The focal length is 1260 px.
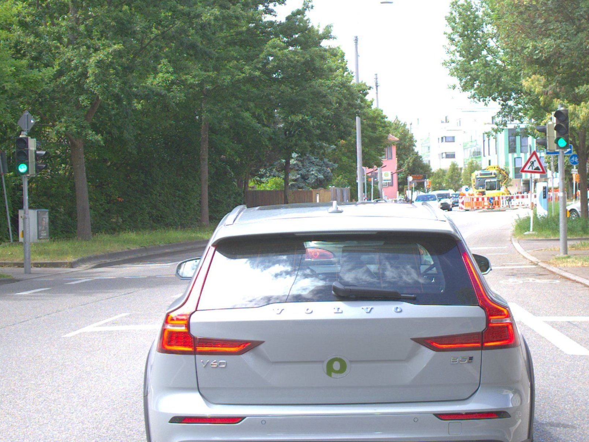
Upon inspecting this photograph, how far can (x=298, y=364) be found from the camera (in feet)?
17.8

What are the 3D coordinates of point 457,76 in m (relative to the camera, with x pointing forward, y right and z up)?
(42.25, 5.46, 4.83)

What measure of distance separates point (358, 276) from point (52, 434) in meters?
2.72

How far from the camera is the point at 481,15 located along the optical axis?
40.8 metres

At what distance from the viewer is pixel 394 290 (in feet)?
23.2

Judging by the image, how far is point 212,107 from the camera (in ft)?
162

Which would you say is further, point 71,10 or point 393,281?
point 71,10

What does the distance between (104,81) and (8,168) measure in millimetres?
12457

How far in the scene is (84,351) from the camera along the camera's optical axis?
13.5 m

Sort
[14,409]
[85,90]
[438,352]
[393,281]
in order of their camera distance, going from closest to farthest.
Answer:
[438,352] < [393,281] < [14,409] < [85,90]

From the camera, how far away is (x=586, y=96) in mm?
31731

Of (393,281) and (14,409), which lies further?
(14,409)

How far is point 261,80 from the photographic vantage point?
1956 inches

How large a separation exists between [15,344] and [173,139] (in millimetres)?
39345

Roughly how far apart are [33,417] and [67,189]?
3815cm

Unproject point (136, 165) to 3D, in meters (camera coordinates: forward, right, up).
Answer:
(53.03, -6.66, 2.30)

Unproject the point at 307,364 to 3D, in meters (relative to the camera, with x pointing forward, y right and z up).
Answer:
(5.42, 0.06, -0.61)

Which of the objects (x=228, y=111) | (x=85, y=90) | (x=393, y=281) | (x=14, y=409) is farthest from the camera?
(x=228, y=111)

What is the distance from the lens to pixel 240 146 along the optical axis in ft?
178

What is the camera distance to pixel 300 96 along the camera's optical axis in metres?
48.3

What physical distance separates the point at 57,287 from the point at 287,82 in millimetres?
27007

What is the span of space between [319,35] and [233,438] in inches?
1811

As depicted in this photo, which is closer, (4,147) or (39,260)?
(39,260)
